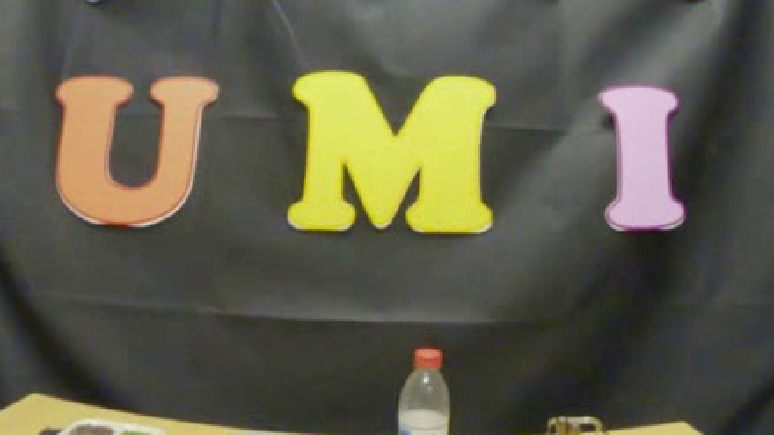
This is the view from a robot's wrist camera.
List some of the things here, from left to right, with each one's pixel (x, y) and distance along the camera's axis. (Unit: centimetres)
orange letter: [90, 104]; 88.4 cm
yellow letter: [438, 141]; 101.8 cm
pink letter: [644, 199]; 105.7 cm

